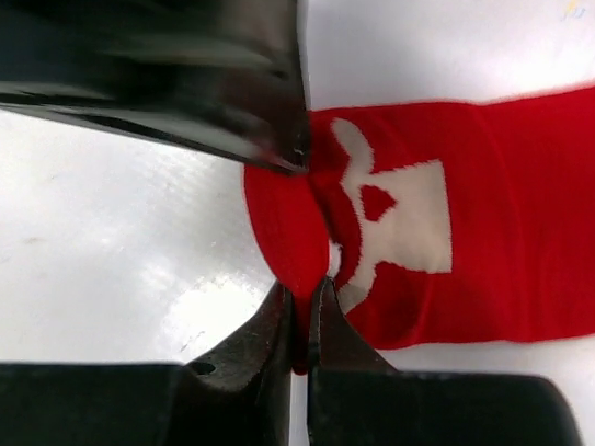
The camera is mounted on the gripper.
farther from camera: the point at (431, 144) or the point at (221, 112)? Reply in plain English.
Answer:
Looking at the point at (431, 144) and the point at (221, 112), the one further back is the point at (431, 144).
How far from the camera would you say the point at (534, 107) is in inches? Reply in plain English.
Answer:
The camera depth at the point at (534, 107) is 5.6 inches.
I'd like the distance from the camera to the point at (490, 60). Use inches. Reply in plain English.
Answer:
The camera depth at the point at (490, 60) is 5.9 inches.
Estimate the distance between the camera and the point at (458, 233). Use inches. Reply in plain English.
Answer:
As far as I can tell, the point at (458, 233) is 5.4 inches from the camera.
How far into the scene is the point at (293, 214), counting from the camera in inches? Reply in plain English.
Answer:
Measured from the camera, the point at (293, 214) is 5.6 inches away.
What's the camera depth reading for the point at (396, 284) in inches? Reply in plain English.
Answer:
The estimated depth of the point at (396, 284) from the camera is 5.5 inches.
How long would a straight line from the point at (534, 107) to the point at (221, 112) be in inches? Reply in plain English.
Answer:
distance from the point at (534, 107) to the point at (221, 112) is roughly 4.7 inches
